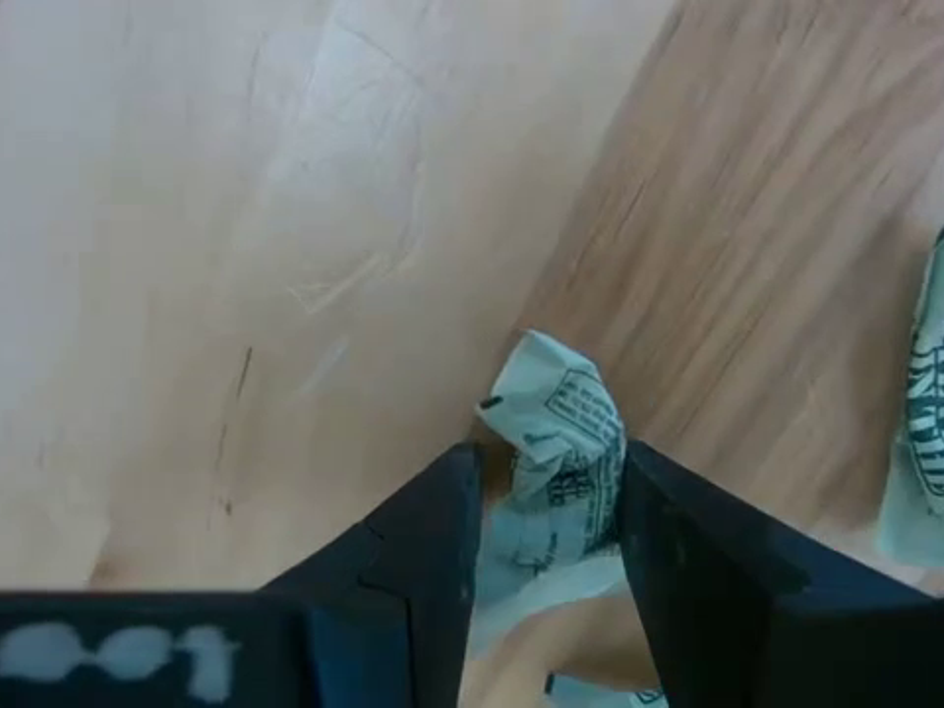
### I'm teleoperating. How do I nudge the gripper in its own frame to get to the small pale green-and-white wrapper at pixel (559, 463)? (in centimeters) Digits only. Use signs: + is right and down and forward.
0.0, -0.7, -1.0

